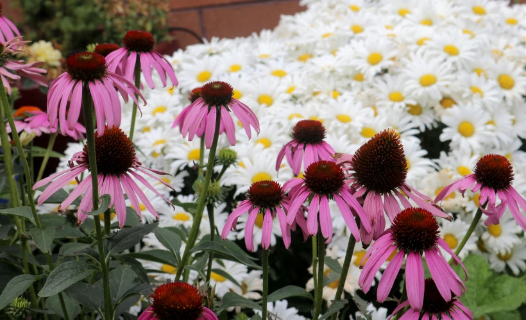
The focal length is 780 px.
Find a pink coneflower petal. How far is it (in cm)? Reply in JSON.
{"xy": [414, 280], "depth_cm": 51.1}
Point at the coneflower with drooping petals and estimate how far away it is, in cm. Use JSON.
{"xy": [110, 177], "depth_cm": 56.6}
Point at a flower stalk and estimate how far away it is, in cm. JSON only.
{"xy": [201, 199], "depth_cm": 60.2}
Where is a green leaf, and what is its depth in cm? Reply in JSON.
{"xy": [224, 252], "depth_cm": 59.6}
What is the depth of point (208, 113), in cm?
60.5
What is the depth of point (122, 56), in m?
0.69
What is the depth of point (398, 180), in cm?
56.9
